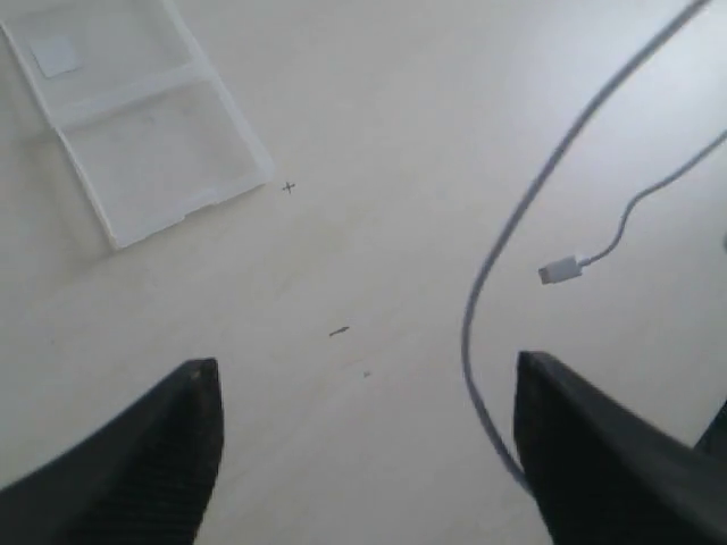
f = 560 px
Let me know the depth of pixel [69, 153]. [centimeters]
roughly 36.4cm
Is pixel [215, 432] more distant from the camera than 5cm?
yes
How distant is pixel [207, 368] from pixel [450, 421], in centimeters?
roughly 27.6cm
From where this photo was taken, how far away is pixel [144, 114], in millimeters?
roughly 385mm
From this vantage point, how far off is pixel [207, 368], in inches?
roughly 4.3in
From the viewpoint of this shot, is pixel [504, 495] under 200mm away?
no
